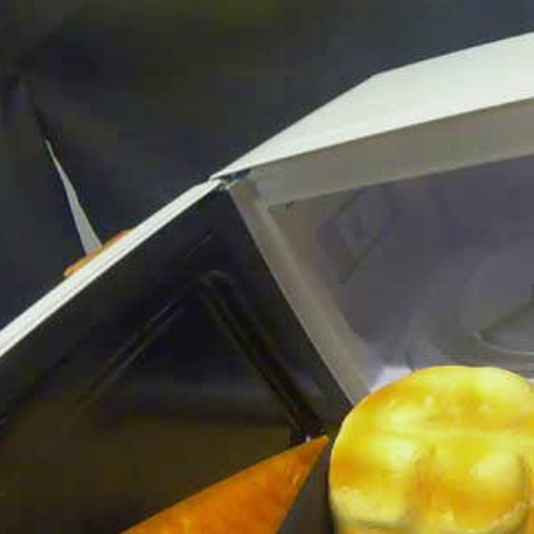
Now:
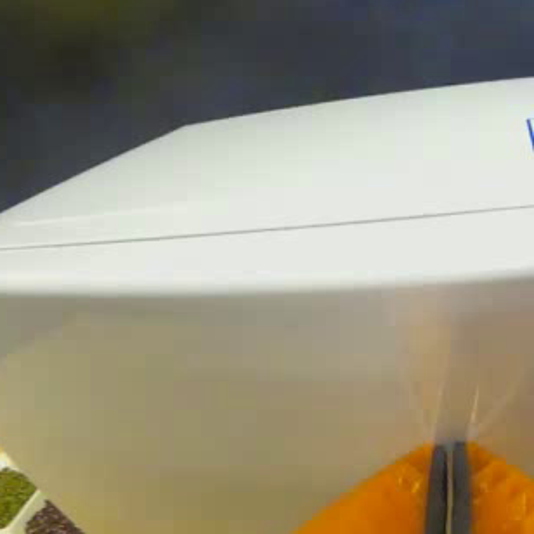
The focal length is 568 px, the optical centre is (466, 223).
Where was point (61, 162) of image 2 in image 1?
[252, 127]
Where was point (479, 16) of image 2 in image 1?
out of view
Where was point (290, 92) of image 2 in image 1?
[458, 44]
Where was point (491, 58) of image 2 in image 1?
out of view
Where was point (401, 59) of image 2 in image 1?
out of view
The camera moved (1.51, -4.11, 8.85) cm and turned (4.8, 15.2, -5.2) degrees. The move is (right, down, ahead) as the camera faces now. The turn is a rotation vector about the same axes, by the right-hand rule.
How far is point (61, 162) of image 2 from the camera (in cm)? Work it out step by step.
Match in image 1: (252, 127)
Lens distortion: too large to triangulate
Depth by eye ~ 51.6 cm
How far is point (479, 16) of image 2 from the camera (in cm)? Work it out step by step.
Match in image 1: out of view, so can't triangulate
Depth by eye ~ 44.8 cm
